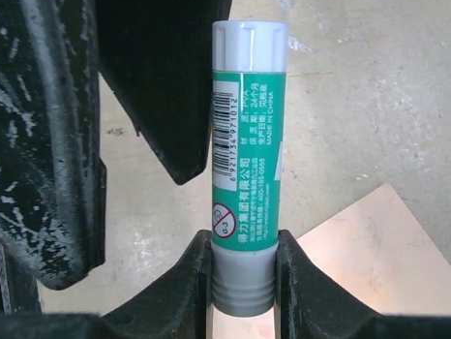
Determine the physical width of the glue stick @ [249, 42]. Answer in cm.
1.8 centimeters

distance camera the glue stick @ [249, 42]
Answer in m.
0.099 meters

